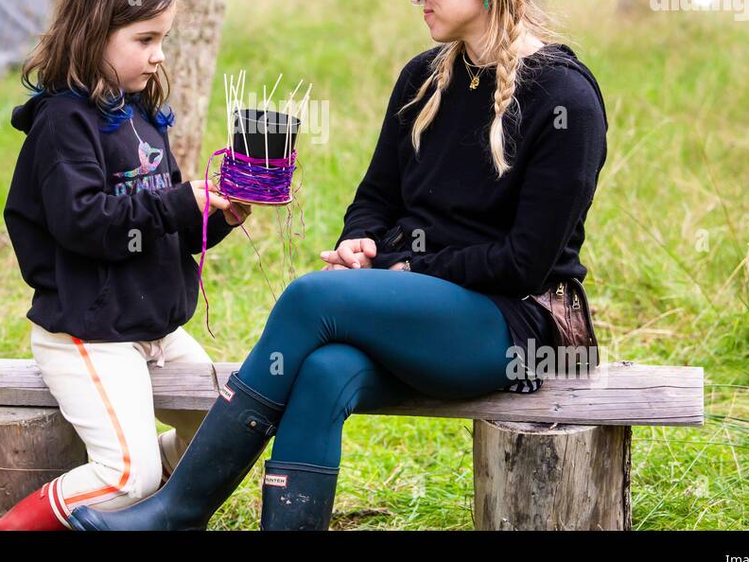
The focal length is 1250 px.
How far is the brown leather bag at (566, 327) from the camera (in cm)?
287.9
